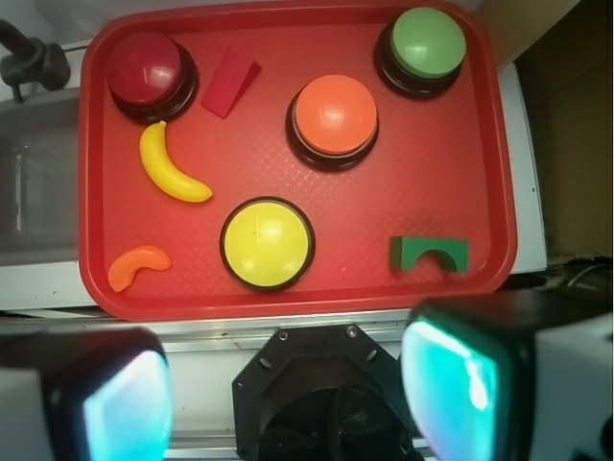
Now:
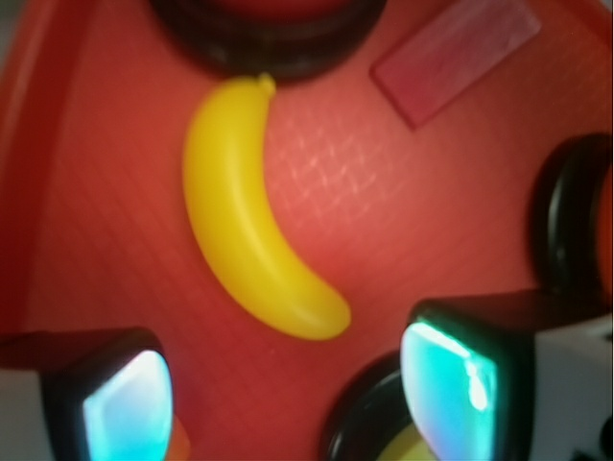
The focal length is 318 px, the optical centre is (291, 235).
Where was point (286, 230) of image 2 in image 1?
[182, 168]
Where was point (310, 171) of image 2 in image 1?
[186, 145]
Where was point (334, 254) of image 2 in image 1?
[202, 172]
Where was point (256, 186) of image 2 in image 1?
[159, 151]
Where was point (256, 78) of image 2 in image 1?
[159, 120]
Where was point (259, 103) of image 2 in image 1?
[157, 127]
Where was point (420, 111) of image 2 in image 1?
[221, 111]
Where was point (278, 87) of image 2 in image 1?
[167, 122]
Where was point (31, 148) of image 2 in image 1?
[92, 163]
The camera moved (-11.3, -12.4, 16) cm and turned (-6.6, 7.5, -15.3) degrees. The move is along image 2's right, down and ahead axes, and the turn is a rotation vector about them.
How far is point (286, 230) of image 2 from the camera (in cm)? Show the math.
Same point in image 1: (182, 168)
Lens distortion: small
With the camera's turn undone = (182, 168) rotated by (6.6, -7.5, 15.3) degrees = (157, 89)
Disparity in y = 89 - 230 = -141 px
Pixels from centre = 89 - 235 = -146 px
Depth = (focal length × move down - pixels from centre × move ahead) / disparity = (318 × (-12.4) - (-146) × 16) / (-141) = (-3943.2 - (-2336)) / (-141) = -1607.2 / (-141) = 11.4 cm
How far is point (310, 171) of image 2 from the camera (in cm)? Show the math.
Same point in image 1: (186, 145)
Lens distortion: small
With the camera's turn undone = (186, 145) rotated by (6.6, -7.5, 15.3) degrees = (168, 65)
Disparity in x = 168 - 310 = -142 px
Pixels from centre = 168 - 291 = -123 px
Depth = (focal length × move right - pixels from centre × move ahead) / disparity = (318 × (-11.3) - (-123) × 16) / (-142) = (-3593.4 - (-1968)) / (-142) = -1625.4 / (-142) = 11.4 cm
